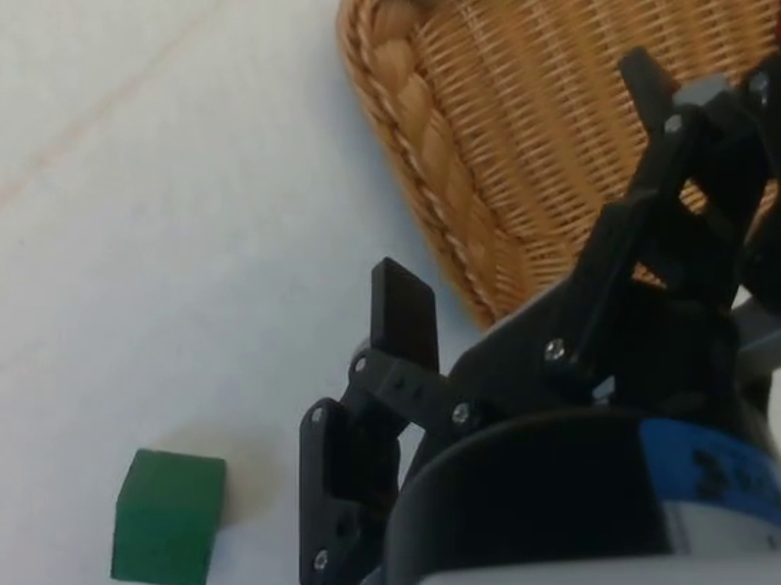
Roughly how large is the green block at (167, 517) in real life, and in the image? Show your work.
Real size ≈ 6.8 cm
Endpoints: (160, 584), (175, 453)
Size in the image = √((175 − 160)² + (584 − 453)²) = 132 px
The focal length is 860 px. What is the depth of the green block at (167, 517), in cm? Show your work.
Depth = focal length × real size ÷ size in the image = 860 × 6.8 ÷ 132 = 44.3 cm
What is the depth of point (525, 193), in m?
0.425
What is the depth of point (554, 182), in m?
0.424
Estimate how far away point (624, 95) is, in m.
0.411
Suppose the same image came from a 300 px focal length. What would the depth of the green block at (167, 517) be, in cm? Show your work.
Depth = focal length × real size ÷ size in the image = 300 × 6.8 ÷ 132 = 15.5 cm
